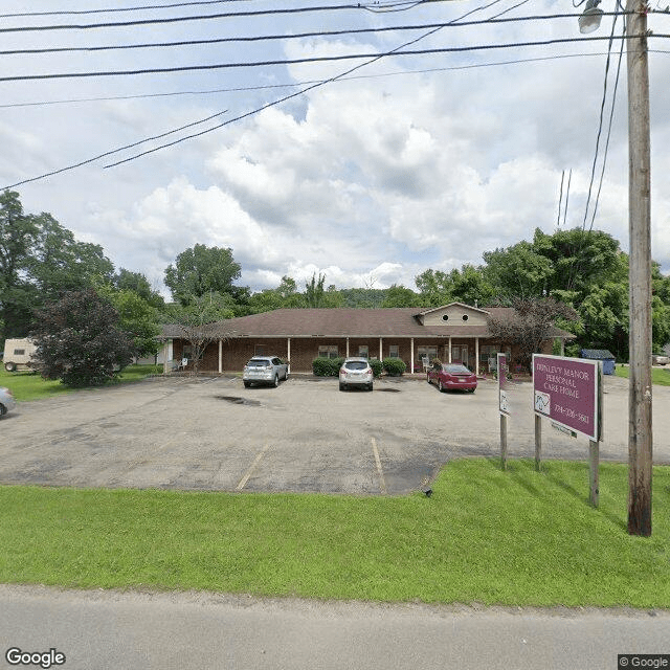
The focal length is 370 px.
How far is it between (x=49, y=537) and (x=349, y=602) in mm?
3938

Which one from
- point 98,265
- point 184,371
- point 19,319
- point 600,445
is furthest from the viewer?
point 98,265

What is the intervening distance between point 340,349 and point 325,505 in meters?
23.7

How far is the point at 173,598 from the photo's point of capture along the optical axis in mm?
3664

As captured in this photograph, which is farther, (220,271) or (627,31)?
(220,271)

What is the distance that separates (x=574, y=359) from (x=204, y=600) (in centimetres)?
643

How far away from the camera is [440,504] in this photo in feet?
18.9

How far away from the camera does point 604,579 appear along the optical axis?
3.99m

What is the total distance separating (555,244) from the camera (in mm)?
38781

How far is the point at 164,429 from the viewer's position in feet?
35.1

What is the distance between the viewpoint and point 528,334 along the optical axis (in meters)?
24.6

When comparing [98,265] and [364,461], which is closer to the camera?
[364,461]

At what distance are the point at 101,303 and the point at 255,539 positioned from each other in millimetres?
22858

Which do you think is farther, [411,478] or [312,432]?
[312,432]

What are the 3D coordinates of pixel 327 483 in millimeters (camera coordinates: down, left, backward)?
(2723, 144, -6742)

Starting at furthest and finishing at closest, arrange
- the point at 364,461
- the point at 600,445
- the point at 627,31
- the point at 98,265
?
the point at 98,265 → the point at 600,445 → the point at 364,461 → the point at 627,31

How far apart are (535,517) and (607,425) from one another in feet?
27.8

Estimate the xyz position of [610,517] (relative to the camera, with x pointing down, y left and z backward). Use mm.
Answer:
(2689, -4060, -5398)

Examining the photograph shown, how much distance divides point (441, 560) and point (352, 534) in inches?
45.7

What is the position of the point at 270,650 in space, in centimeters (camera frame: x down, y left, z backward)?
(262, 53, -305)

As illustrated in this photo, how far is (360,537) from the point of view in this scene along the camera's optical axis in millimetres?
4773

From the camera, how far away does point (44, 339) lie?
20.6 m

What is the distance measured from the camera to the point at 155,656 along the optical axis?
298 centimetres
